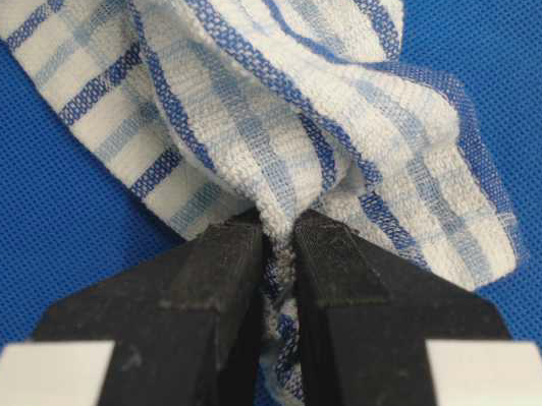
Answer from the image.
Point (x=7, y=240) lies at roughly 163 millimeters from the camera.
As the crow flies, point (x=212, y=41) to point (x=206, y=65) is 8 millimeters.
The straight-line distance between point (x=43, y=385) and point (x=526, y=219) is 124 millimeters.
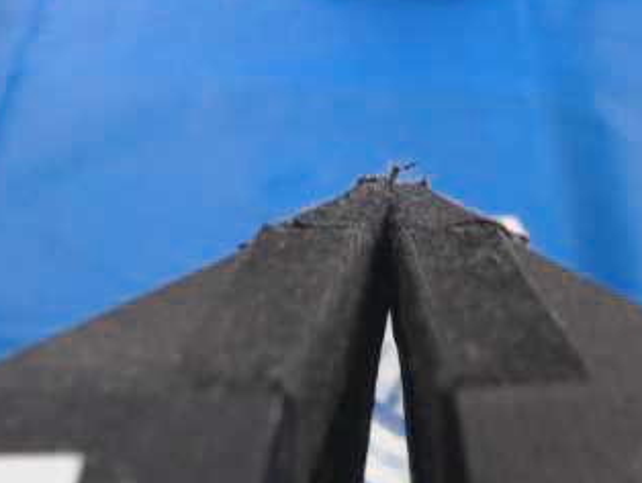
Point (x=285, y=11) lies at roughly 718 millimeters from the camera.
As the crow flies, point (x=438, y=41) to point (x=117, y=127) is 181 millimeters.
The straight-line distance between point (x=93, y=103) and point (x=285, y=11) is 132 millimeters.
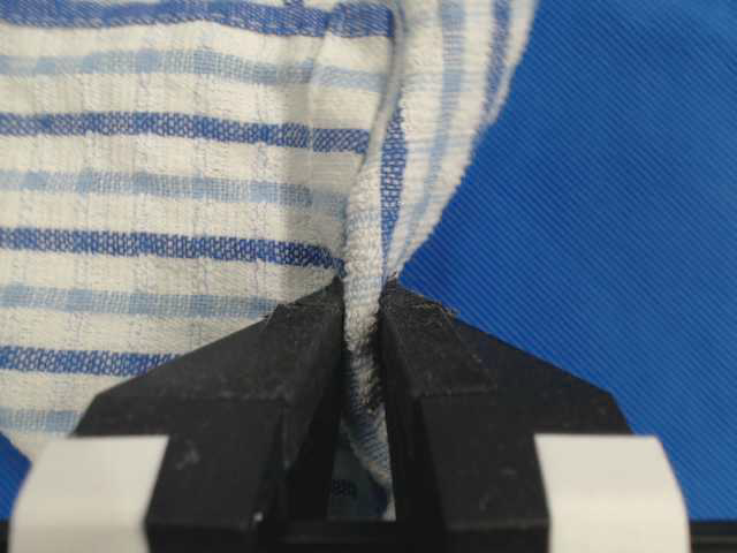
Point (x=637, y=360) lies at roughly 166 millimeters from the camera.
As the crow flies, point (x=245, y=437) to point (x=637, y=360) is 117 millimeters.
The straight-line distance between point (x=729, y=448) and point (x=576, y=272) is 55 millimeters.
